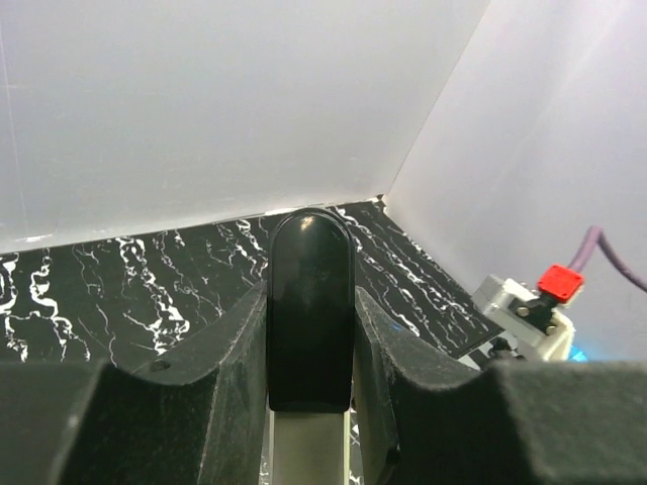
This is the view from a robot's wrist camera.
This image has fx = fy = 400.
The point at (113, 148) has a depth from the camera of 0.58 metres.
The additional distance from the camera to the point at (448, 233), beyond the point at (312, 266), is 0.79 metres.
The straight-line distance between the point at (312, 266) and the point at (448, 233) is 0.85 metres.
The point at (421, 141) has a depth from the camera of 0.95 metres.
